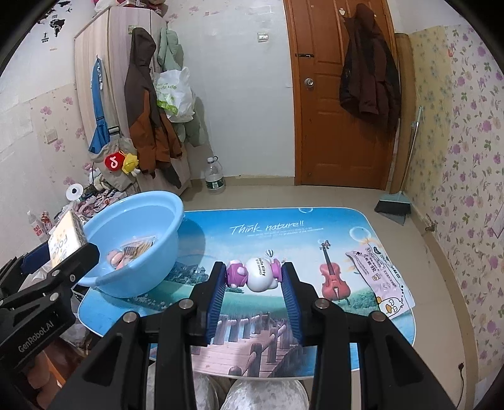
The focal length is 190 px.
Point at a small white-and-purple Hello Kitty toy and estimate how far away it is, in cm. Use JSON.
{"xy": [261, 275], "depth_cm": 11.3}
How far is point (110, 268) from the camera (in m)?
0.320
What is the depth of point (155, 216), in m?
0.384
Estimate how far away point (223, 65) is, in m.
1.168
